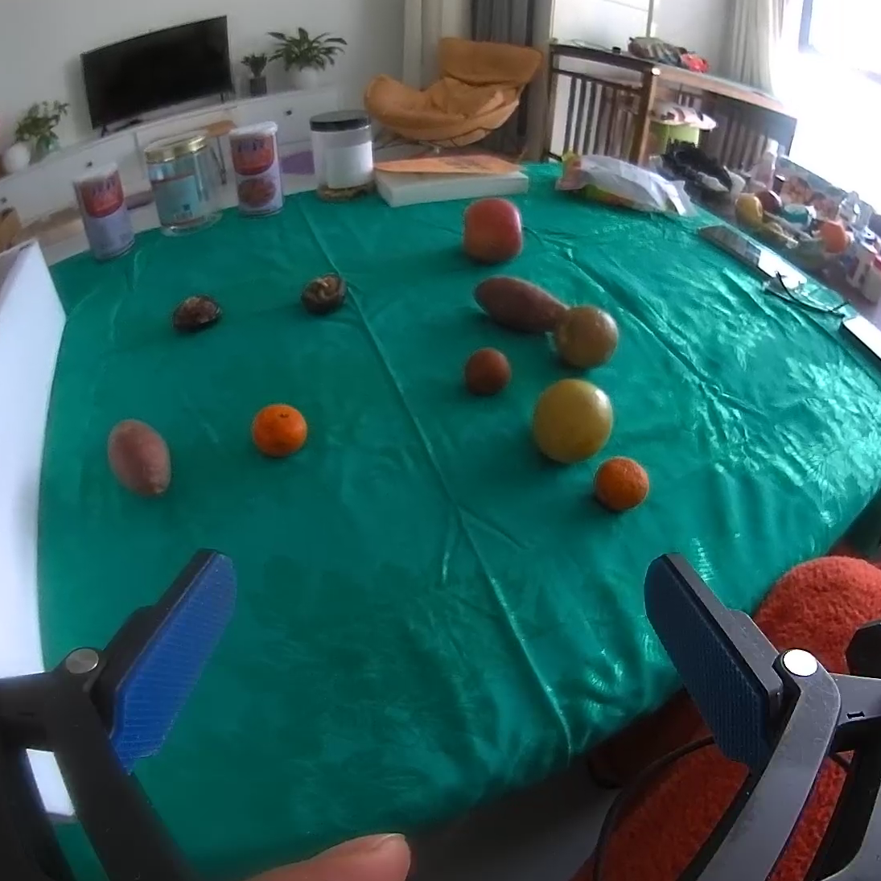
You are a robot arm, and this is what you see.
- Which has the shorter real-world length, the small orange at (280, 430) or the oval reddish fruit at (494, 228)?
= small orange
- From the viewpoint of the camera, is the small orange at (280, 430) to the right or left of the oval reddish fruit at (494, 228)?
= left
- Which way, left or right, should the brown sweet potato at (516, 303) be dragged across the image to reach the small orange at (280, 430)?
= left
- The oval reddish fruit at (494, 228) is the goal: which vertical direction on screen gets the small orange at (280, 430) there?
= up
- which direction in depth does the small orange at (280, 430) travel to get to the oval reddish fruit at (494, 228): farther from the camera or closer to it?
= farther
